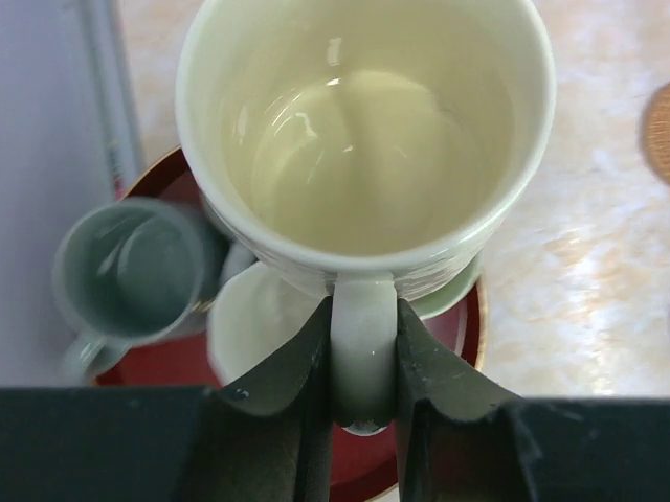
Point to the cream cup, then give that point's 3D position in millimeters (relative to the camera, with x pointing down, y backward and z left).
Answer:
[365, 127], at (-45, -163, -11)

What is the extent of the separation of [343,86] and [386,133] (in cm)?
2.3

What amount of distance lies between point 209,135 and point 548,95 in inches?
3.40

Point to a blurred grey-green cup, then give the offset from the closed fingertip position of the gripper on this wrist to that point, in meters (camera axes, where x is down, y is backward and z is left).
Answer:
(130, 274), offset (-0.001, -0.212, 0.168)

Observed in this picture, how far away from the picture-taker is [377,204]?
0.163 metres

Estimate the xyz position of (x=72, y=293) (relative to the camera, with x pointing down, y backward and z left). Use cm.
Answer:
(2.6, -28.6, 15.9)

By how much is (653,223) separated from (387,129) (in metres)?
0.301

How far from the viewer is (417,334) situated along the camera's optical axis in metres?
0.108

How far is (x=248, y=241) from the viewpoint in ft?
0.355

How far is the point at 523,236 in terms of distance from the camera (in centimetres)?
35.3

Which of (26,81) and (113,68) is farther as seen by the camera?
(113,68)

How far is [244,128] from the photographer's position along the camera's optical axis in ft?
0.473

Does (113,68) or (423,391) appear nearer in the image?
(423,391)

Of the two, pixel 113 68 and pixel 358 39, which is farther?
pixel 113 68

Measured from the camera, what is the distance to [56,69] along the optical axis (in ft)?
1.213

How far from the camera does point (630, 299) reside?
34.6cm

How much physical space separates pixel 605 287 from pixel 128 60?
43.0cm

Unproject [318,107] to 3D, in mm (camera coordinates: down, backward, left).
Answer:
(-52, -163, 6)

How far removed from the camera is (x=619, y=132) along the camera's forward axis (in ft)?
1.145
